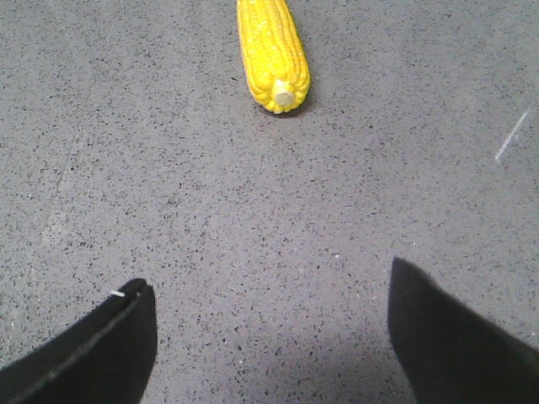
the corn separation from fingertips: 9.3 in
